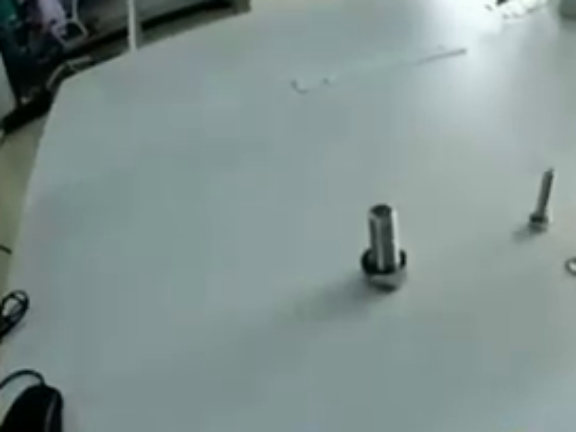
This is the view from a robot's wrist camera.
Question: Is it the point at 151,5 or the point at 477,327 that's closer to the camera?
Answer: The point at 477,327

Question: Could you estimate how far the point at 244,64 is from the camera?
Answer: Around 78 centimetres

Question: How far is the point at 24,312 away from the point at 151,5?
Answer: Around 518 centimetres

Question: Would the point at 456,424 be more than 10 centimetres from the camera in this shot? True or false?
Answer: True

Question: Which of the point at 24,312 or the point at 566,3 is the shorter distance from the camera?
Answer: The point at 24,312

Question: Next, the distance between the point at 477,327 and the point at 456,424.
Answer: Around 8 centimetres

Question: Kindly provide the distance between the point at 195,7 and the point at 566,3.
Answer: Around 478 centimetres

Question: From the camera, how far is the point at 195,7?
Answer: Around 483 centimetres

